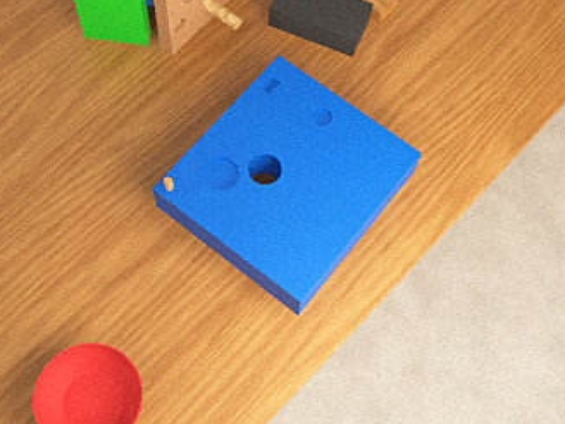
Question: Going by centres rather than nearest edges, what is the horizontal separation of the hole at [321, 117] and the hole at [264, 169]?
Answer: 9.0 cm

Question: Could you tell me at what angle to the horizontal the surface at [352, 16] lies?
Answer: 0°

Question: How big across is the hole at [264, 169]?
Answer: 3.7 cm

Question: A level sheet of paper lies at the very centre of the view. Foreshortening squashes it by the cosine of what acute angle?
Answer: 23°

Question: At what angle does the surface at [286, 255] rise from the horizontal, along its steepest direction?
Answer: 0°

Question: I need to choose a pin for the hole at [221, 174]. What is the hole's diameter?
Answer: 3.8 cm

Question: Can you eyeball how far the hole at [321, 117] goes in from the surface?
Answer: 0.5 cm

